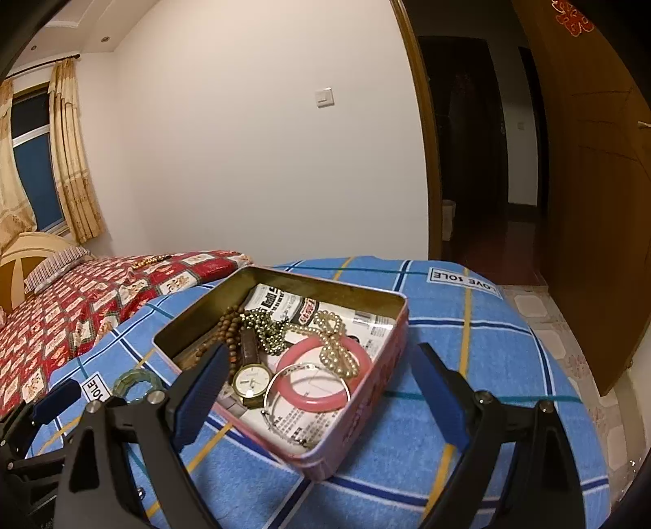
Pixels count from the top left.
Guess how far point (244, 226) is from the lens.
149.8 centimetres
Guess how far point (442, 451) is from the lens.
11.0 centimetres
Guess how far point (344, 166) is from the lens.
111.5 centimetres
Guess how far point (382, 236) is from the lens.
124.0 centimetres
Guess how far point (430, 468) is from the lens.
10.3 centimetres
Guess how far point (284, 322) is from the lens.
24.9 centimetres
